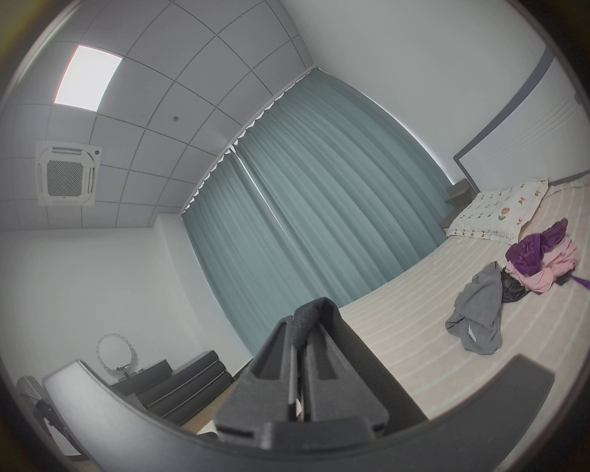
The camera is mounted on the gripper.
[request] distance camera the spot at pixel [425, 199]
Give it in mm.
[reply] The z-distance from the camera to the spot at pixel [425, 199] is 1205 millimeters.
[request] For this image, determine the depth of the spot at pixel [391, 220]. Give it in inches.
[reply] The z-distance from the camera to the spot at pixel [391, 220] is 52.9 inches.
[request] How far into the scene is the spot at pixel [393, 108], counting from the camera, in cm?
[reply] Relative to the camera, the spot at pixel [393, 108] sits at a depth of 113.2 centimeters.
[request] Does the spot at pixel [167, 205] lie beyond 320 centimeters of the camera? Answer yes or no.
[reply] No.
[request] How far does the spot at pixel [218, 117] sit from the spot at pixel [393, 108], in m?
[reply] The straight-line distance between the spot at pixel [393, 108] and the spot at pixel [218, 117] is 1.993 meters.
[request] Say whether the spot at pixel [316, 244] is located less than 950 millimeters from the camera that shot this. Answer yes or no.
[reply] No.
